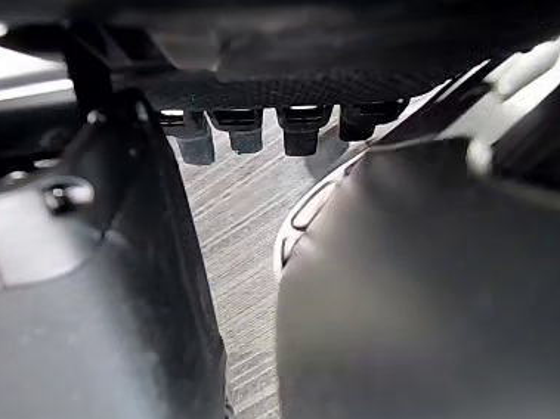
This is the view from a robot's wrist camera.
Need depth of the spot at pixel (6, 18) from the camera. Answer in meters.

0.049m

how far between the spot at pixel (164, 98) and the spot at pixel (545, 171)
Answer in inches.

5.4in

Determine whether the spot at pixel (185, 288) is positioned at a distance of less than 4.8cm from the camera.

No

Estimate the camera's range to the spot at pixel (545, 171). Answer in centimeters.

15.9cm

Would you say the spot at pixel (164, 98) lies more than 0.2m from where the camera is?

No

